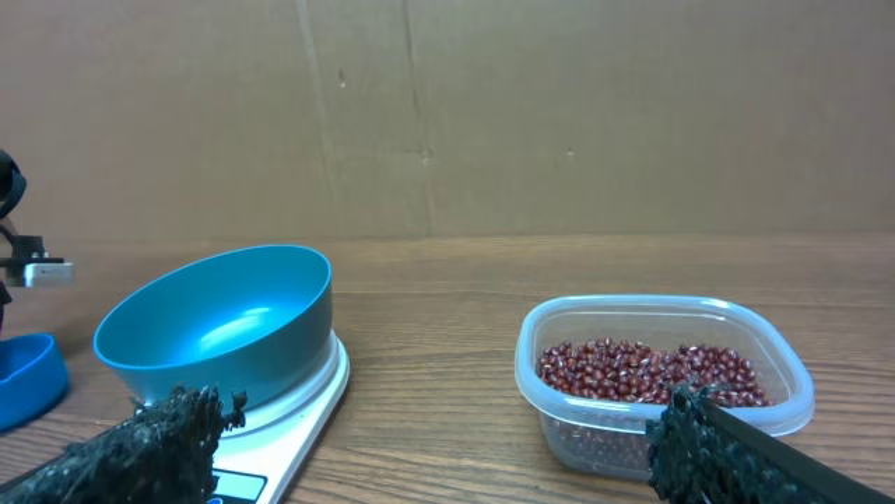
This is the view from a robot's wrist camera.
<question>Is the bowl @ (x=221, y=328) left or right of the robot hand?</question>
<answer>left</answer>
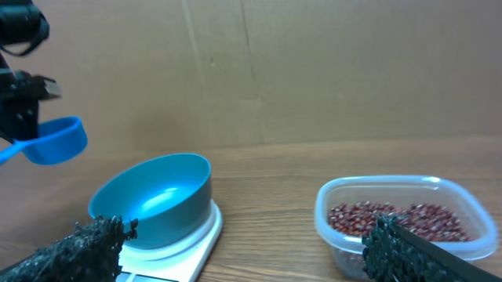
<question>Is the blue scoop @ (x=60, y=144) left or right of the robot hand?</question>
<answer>left</answer>
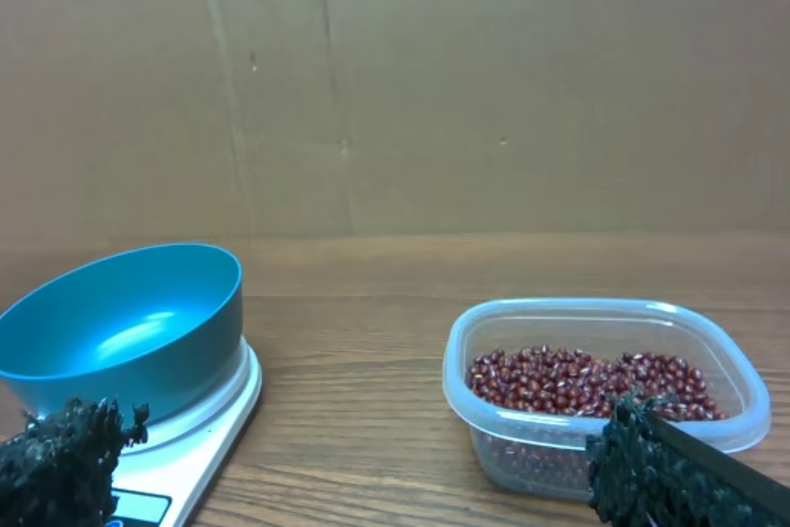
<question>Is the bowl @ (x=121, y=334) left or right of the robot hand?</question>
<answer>left</answer>
